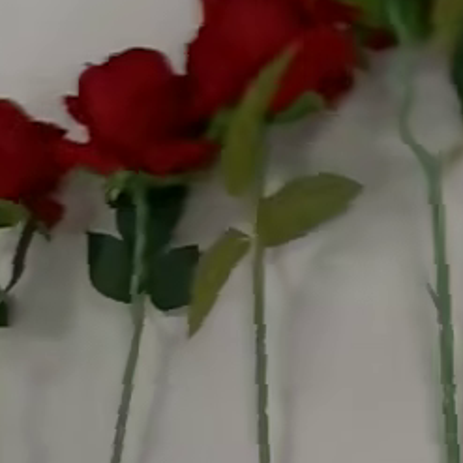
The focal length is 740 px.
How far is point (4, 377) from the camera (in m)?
0.486
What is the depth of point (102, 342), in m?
0.451
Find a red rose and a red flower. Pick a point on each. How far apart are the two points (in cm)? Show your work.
Red rose: pixel (237, 34), depth ≈ 35.1 cm
Red flower: pixel (134, 109), depth ≈ 37.3 cm
Difference across the image ≈ 6.0 cm
Depth difference = 37.3 - 35.1 = 2.2 cm
Straight-line distance = √(difference across the image² + depth difference²) = √(6.0² + 2.2²) = 6.4 cm
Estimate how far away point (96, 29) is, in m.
0.475
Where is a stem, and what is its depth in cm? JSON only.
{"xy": [139, 197], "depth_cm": 40.4}
